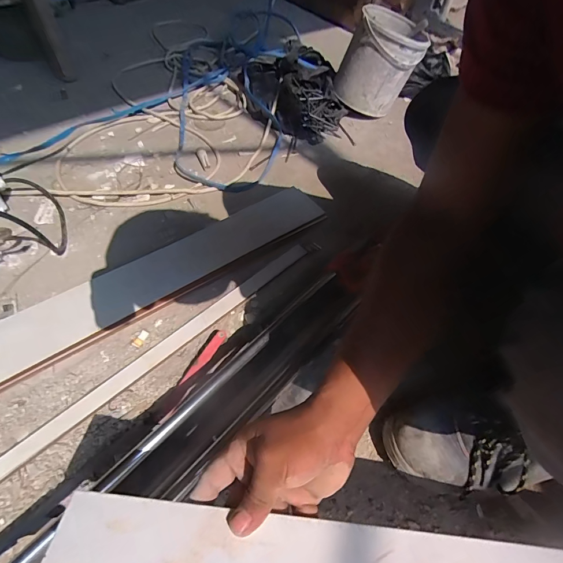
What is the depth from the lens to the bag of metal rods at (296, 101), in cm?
87.9
